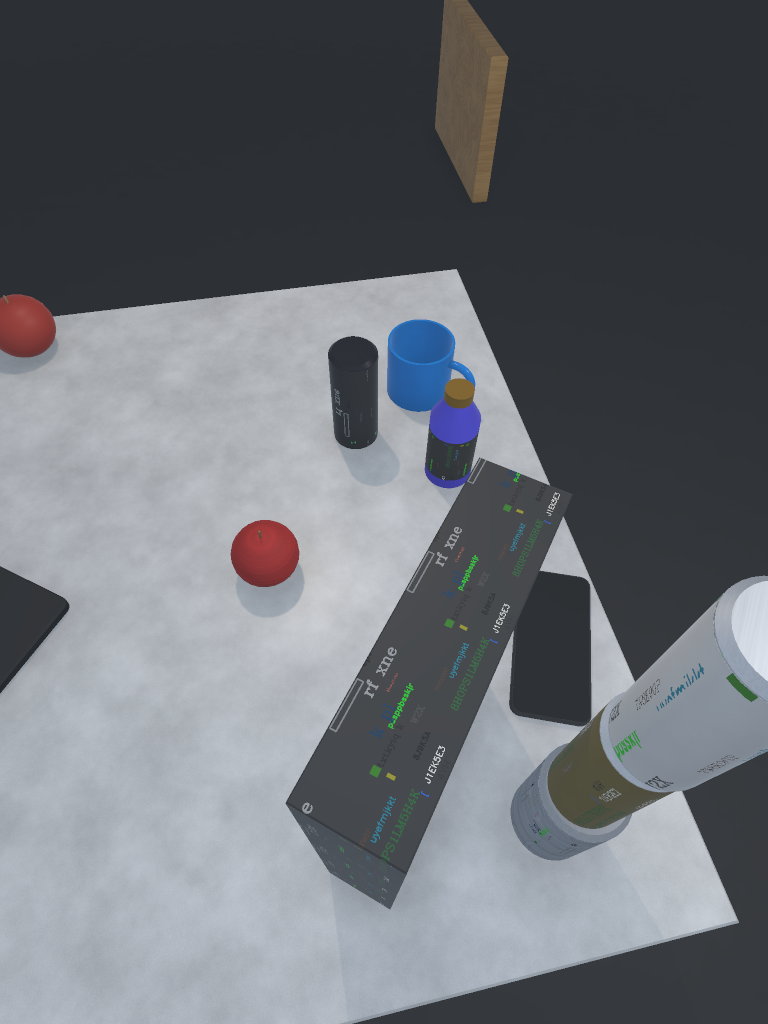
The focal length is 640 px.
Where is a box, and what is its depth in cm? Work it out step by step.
Position in the image: (425, 682)
Endpoints: (369, 653), (481, 701)
Size in the image = √((481 - 369)² + (701 - 653)²) = 122 px
True size ≈ 5.5 cm
Depth = focal length · true size / size in the image = 640 · 5.5 / 122 = 28.9 cm
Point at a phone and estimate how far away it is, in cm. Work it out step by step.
Position in the image: (553, 652)
Endpoints: (549, 720), (558, 573)
Size in the image = √((558 - 549)² + (720 - 573)²) = 147 px
True size ≈ 15.3 cm
Depth = focal length · true size / size in the image = 640 · 15.3 / 147 = 66.6 cm
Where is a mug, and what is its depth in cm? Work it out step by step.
Position in the image: (421, 378)
Endpoints: (387, 380), (454, 347)
Size in the image = √((454 - 387)² + (380 - 347)²) = 75 px
True size ≈ 9.2 cm
Depth = focal length · true size / size in the image = 640 · 9.2 / 75 = 78.5 cm
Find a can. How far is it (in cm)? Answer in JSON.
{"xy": [700, 697], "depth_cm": 24.3}
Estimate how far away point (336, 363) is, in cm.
66.5
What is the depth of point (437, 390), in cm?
78.4
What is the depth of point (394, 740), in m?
0.28
